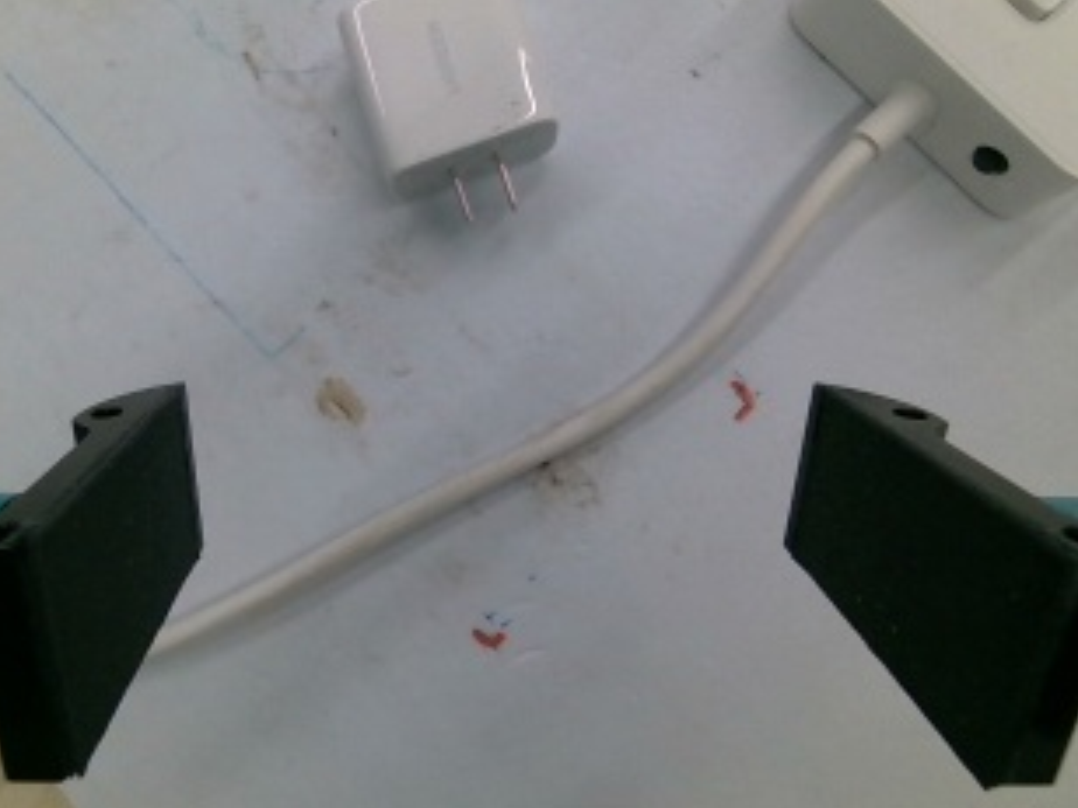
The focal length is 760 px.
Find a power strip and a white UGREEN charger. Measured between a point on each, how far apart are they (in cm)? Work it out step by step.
Power strip: pixel (1041, 68), depth ≈ 17.8 cm
White UGREEN charger: pixel (446, 61), depth ≈ 19.7 cm
Offset across the image ≈ 14.1 cm
Depth offset = 19.7 - 17.8 = 1.9 cm
Distance = √(offset across the image² + depth offset²) = √(14.1² + 1.9²) = 14.2 cm
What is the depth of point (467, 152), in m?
0.198
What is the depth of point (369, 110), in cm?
19.9
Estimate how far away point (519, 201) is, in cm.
22.0
